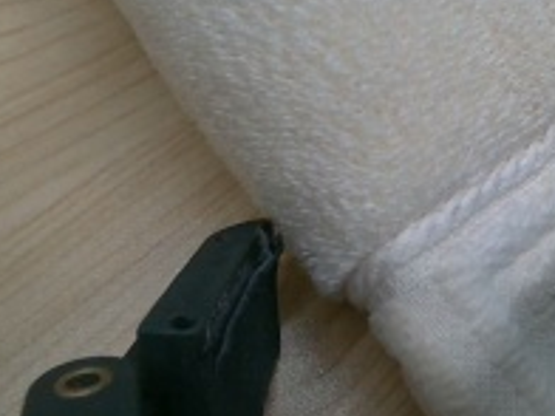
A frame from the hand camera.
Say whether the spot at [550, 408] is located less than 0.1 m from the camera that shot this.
Yes

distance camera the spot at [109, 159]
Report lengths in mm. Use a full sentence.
From the viewpoint of this photo, the spot at [109, 159] is 126 mm away.

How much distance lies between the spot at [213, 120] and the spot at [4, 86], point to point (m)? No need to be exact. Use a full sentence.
The direct distance between the spot at [213, 120] and the spot at [4, 86] works out to 0.06 m.

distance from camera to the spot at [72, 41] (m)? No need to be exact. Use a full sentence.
The range from the camera to the spot at [72, 41] is 0.14 m.

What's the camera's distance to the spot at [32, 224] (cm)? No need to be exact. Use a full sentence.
The distance between the lens and the spot at [32, 224] is 12 cm.

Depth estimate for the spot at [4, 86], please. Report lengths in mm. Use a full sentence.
Measured from the camera, the spot at [4, 86] is 133 mm away.

